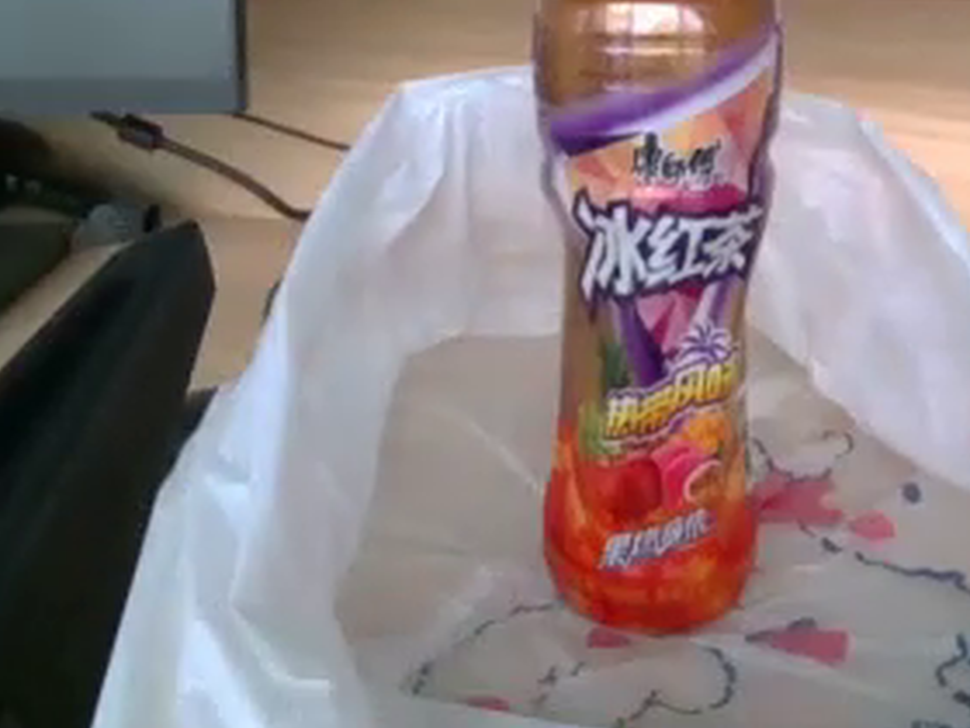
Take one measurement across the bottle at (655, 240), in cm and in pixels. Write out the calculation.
Physical size: about 5.1 cm
Edges: (566, 240), (760, 240)
Size in pixels = 760 - 566 = 194 px
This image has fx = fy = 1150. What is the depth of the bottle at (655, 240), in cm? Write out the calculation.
Depth = focal length * physical size / size in pixels = 1150 * 5.1 / 194 = 30.2 cm
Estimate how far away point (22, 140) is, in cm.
71.0
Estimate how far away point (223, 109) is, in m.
0.53
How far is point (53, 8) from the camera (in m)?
0.53
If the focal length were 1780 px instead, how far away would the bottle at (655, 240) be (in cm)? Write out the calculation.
Depth = focal length * physical size / size in pixels = 1780 * 5.1 / 194 = 46.8 cm
